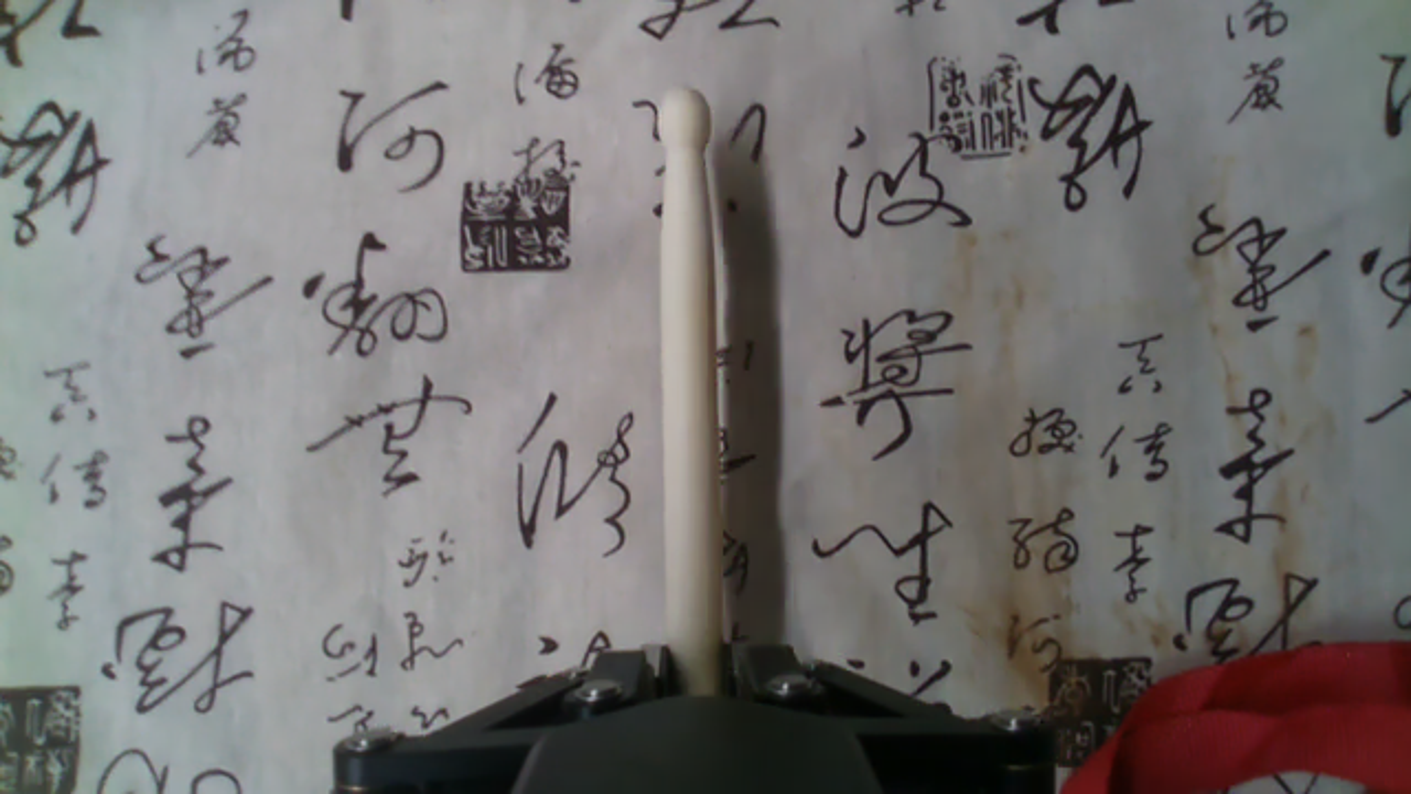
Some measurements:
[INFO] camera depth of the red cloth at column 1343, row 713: 0.27m.
